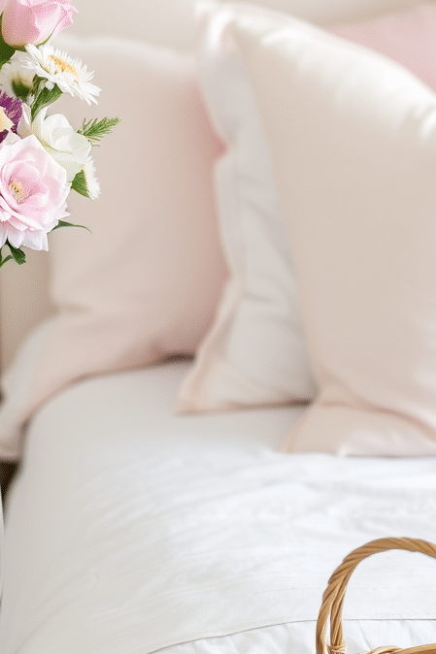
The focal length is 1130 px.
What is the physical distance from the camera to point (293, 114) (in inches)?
49.7

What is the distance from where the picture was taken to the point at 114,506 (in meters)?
1.14

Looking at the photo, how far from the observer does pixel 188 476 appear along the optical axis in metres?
1.19

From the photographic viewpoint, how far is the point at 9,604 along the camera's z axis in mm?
1160

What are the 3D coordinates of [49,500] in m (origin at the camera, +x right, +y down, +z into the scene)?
(-0.18, 0.18, 1.23)

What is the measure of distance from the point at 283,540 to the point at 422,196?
40 centimetres

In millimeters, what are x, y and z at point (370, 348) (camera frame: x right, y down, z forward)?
(166, 23, 1233)

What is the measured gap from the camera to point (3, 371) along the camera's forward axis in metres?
1.73

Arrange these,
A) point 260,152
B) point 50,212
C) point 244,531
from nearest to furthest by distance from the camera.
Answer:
point 50,212 < point 244,531 < point 260,152

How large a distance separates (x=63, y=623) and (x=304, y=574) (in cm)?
21

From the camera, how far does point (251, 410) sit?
139 cm

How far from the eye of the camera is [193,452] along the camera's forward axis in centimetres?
125

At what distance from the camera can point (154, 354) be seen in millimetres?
1504

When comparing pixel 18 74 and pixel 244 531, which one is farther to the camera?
pixel 244 531

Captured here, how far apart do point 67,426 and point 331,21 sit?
72 centimetres

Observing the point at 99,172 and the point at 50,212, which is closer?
the point at 50,212

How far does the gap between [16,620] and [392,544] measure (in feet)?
1.58

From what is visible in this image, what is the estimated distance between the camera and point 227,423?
1.35 meters

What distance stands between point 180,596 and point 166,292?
58 centimetres

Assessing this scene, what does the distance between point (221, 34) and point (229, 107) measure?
0.32 feet

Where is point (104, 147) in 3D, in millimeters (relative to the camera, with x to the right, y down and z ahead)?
(-148, -234, 1452)

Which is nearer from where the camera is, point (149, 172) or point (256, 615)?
point (256, 615)

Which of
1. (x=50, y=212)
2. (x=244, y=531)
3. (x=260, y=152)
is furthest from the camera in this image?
(x=260, y=152)
